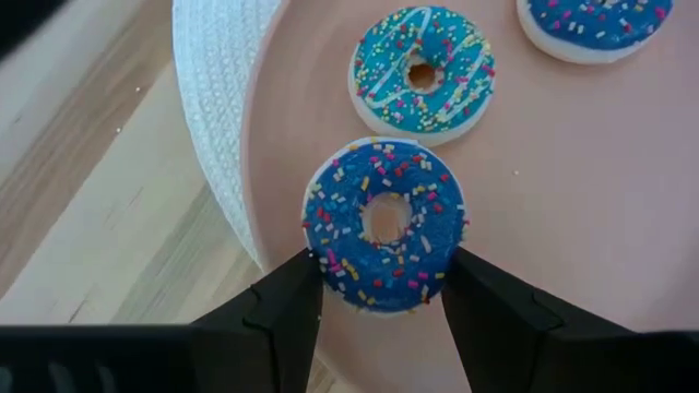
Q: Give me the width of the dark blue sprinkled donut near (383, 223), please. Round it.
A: Best guess: 4 cm.
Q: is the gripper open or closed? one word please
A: closed
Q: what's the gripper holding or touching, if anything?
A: a dark blue donut with sprinkles
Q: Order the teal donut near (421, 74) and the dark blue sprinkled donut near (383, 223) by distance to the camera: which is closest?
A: The closer one is the dark blue sprinkled donut.
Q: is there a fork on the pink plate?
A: no, there's no fork
